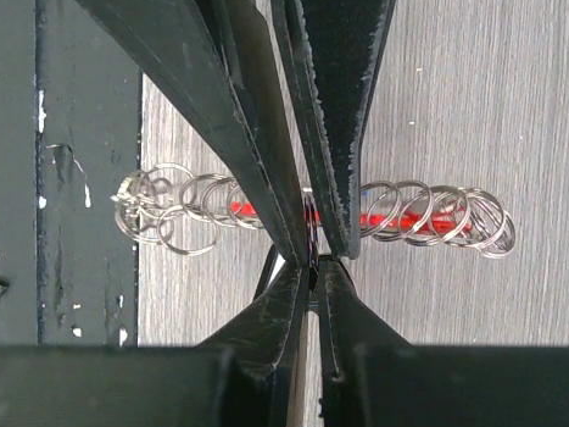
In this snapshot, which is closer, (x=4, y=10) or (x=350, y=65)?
(x=350, y=65)

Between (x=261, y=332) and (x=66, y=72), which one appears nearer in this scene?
(x=261, y=332)

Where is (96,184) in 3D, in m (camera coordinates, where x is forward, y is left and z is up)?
(0.305, 0.116, 0.018)

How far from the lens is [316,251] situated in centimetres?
14.1

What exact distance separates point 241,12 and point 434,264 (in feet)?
0.88

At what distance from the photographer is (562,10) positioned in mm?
301

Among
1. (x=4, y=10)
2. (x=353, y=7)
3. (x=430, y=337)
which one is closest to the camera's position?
(x=353, y=7)

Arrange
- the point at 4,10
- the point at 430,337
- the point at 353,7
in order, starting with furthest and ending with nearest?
the point at 430,337, the point at 4,10, the point at 353,7

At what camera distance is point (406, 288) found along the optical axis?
323 millimetres

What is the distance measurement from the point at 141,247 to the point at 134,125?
7.6cm

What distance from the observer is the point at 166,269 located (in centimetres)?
31.4

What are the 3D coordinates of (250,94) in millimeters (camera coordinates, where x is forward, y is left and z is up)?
(89, 6, 22)

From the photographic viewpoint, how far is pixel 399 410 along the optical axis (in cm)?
3.1

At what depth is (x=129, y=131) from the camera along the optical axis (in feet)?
0.99

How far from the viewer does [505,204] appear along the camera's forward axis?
31.8cm

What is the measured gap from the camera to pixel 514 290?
326mm

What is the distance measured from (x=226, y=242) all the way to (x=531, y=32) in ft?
0.80

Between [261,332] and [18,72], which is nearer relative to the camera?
[261,332]

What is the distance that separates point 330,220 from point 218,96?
42 millimetres

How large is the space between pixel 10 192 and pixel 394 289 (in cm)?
25.1

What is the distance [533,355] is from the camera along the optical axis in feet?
0.11

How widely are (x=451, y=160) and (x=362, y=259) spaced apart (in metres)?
0.09

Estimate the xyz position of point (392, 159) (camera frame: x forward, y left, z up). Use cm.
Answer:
(31.0, -7.2, 3.6)
